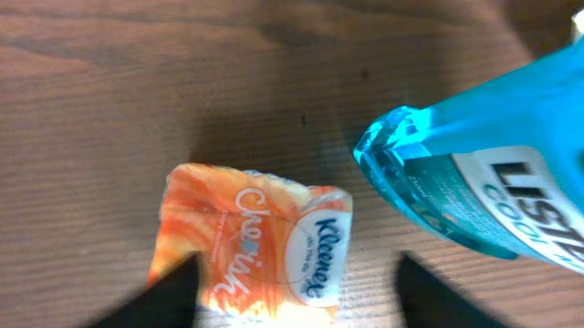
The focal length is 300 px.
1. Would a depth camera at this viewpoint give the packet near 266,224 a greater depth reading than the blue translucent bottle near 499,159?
yes
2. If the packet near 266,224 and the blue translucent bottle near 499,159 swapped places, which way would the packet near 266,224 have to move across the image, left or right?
right
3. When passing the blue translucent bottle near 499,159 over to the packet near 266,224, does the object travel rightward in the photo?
no
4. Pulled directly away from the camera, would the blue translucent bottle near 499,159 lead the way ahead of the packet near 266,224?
no
